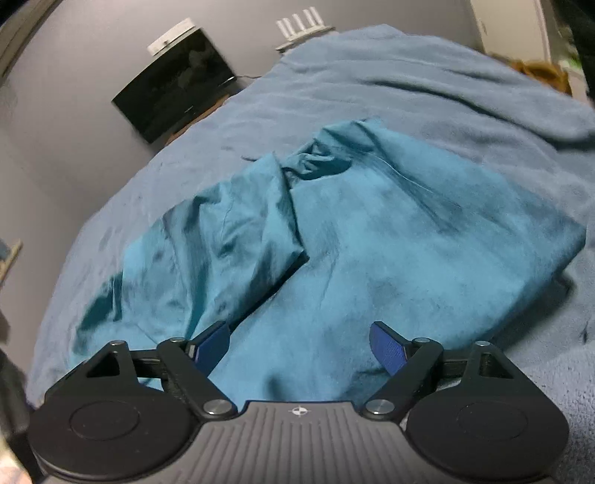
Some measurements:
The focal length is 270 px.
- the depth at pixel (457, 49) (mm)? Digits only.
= 362
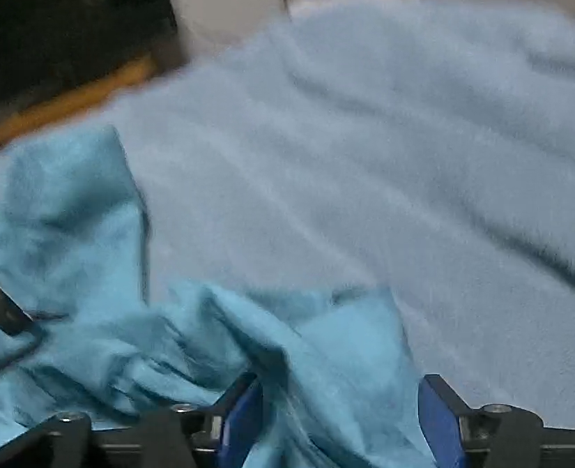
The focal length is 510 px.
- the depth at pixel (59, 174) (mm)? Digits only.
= 413
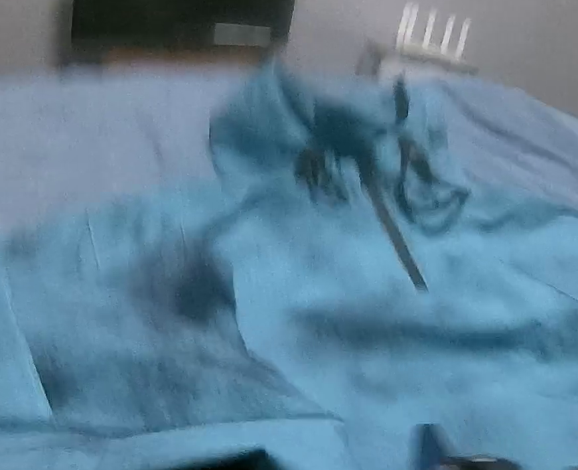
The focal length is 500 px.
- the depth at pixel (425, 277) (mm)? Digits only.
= 416
